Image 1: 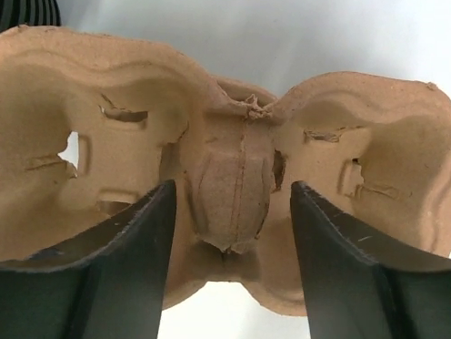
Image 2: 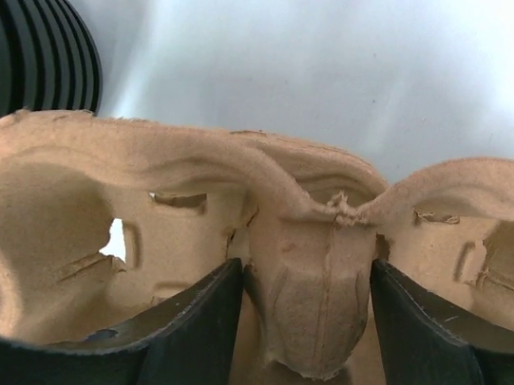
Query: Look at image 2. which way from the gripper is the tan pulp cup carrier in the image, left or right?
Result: right
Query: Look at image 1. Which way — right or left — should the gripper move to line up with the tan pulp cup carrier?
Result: left
